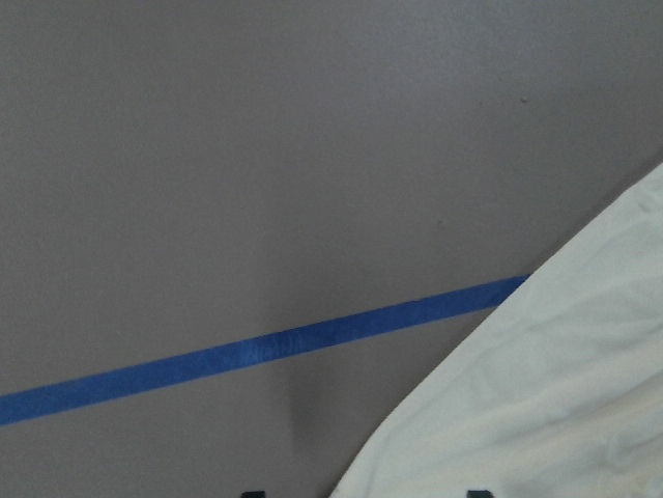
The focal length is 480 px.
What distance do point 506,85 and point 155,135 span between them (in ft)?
0.496

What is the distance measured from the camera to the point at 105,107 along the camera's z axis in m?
0.186

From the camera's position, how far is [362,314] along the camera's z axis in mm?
190

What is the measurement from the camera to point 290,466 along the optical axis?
178 mm

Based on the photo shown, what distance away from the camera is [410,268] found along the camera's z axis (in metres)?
0.196

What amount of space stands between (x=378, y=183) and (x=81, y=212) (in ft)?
0.377

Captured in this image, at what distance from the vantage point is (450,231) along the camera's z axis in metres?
0.201

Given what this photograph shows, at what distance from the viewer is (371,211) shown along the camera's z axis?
0.645 feet

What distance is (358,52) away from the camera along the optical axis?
0.206m

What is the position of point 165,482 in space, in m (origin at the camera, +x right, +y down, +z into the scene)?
(-0.059, 0.082, 0.170)

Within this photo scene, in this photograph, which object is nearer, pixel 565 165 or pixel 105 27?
pixel 105 27

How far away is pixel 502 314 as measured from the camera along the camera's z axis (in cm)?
19.7

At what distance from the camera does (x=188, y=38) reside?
0.195 metres

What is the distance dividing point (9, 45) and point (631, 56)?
0.270 metres

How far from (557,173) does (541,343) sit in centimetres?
7.5

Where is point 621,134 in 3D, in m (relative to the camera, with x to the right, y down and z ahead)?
(0.133, -0.054, 0.220)

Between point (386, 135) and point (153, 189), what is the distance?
0.315ft

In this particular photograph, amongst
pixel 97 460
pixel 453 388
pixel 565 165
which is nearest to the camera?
pixel 97 460

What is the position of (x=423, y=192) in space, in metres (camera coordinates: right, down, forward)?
(0.038, -0.025, 0.201)

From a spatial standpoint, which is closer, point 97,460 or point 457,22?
point 97,460

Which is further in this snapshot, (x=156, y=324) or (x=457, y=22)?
(x=457, y=22)

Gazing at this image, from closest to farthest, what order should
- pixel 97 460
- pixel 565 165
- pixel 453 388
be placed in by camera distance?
1. pixel 97 460
2. pixel 453 388
3. pixel 565 165

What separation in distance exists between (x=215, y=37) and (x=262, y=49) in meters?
0.019
